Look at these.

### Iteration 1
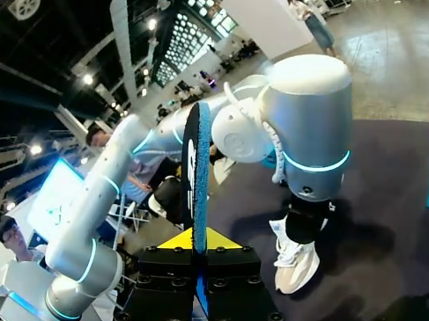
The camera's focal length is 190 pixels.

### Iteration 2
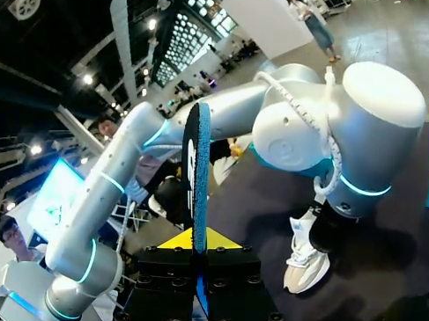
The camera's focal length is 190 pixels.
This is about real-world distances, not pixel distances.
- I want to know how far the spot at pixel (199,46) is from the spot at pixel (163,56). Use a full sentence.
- The distance separating the spot at pixel (199,46) and the spot at pixel (163,56) is roughly 1.6 meters.
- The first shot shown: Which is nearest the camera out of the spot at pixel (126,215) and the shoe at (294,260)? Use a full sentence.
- Between the spot at pixel (126,215) and the shoe at (294,260), the one closer to the camera is the shoe at (294,260).
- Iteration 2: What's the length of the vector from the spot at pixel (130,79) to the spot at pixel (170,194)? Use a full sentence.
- The straight-line distance between the spot at pixel (130,79) and the spot at pixel (170,194) is 6.8 meters.
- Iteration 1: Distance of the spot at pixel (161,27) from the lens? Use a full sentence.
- The spot at pixel (161,27) appears at a camera distance of 5.8 meters.
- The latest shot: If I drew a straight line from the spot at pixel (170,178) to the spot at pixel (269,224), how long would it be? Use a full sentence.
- The straight-line distance between the spot at pixel (170,178) and the spot at pixel (269,224) is 1.3 meters.
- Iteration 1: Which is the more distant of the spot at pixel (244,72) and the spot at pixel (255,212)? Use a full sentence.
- Comparing how far the spot at pixel (244,72) and the spot at pixel (255,212) are from the camera, the farther is the spot at pixel (244,72).
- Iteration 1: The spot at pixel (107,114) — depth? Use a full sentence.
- Seen from the camera, the spot at pixel (107,114) lies at a depth of 6.8 meters.
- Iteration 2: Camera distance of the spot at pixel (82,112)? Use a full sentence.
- The spot at pixel (82,112) has a depth from the camera of 5.9 meters.
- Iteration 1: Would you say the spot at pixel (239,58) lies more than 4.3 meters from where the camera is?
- yes
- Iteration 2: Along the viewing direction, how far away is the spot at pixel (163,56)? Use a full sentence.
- Along the camera's viewing axis, the spot at pixel (163,56) is 6.7 meters out.
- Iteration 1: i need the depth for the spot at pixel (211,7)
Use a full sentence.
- The spot at pixel (211,7) is at a depth of 5.1 meters.
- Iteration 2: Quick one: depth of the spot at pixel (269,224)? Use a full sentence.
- From where the picture was taken, the spot at pixel (269,224) is about 0.6 meters away.
